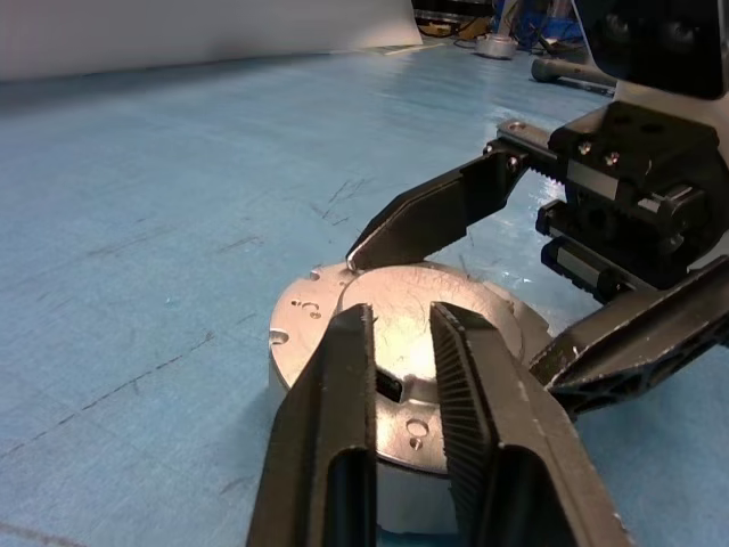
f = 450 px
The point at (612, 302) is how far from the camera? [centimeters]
11.4 cm or so.
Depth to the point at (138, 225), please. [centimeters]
It's roughly 24.0 cm from the lens.
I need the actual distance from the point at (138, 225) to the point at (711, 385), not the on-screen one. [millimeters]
Somewhere around 289 mm.
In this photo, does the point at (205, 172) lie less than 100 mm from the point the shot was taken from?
no
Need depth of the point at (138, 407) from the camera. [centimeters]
It's 14.4 cm away.
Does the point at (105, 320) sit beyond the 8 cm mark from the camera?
yes
